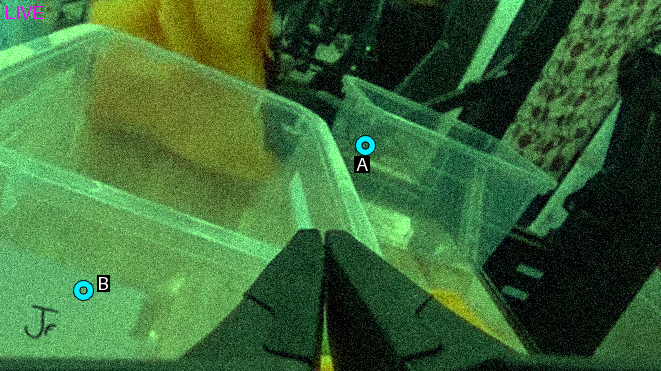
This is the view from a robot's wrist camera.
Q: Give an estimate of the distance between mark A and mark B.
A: 445mm
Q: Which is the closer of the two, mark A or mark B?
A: mark B
